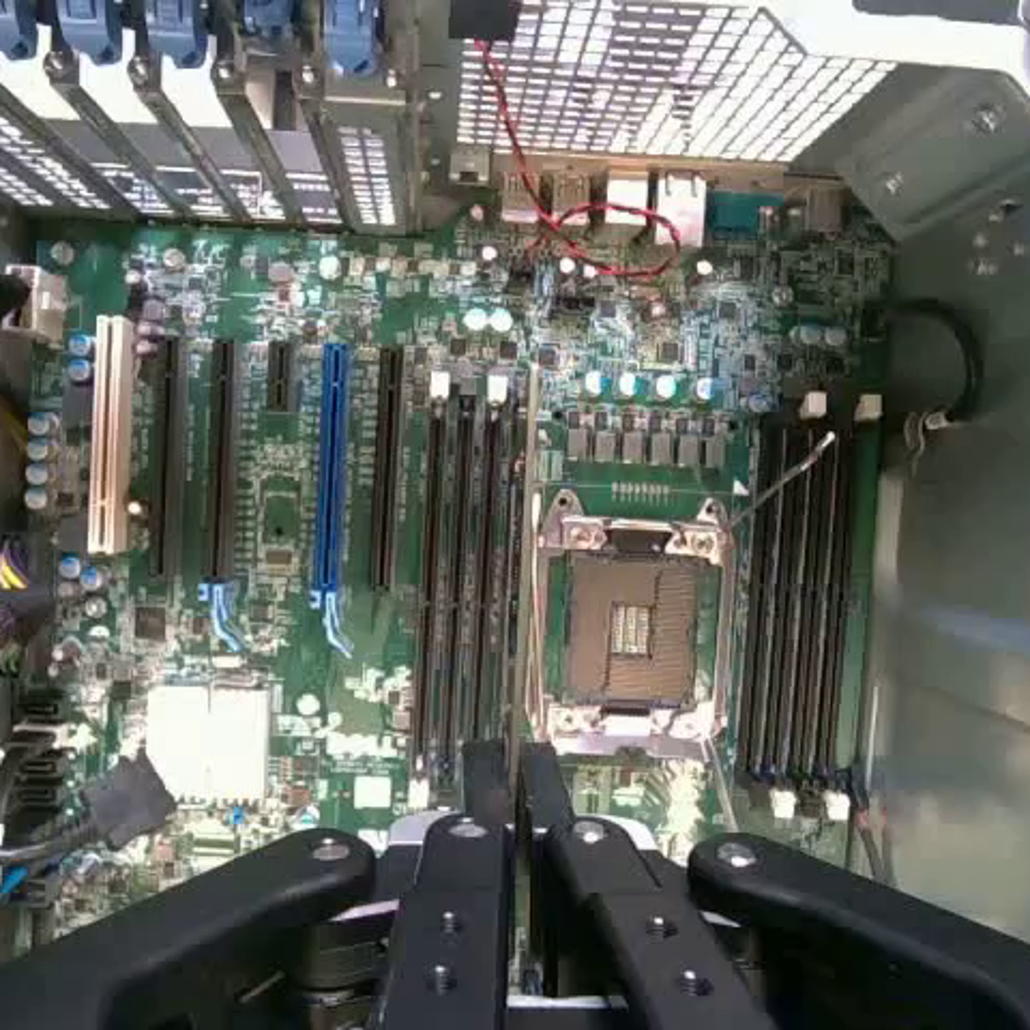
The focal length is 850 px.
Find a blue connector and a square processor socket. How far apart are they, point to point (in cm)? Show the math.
Blue connector: at (329, 471), depth: about 31.2 cm
Square processor socket: at (627, 625), depth: about 31.9 cm
Difference across the image: about 12.6 cm
Depth difference = 31.9 - 31.2 = 0.7 cm
Total distance = sqrt(difference across the image^2 + depth difference^2) = sqrt(12.6^2 + 0.7^2) = 12.6 cm
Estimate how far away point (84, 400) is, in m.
0.31
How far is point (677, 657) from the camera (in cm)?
32.0
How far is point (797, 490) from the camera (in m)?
0.32
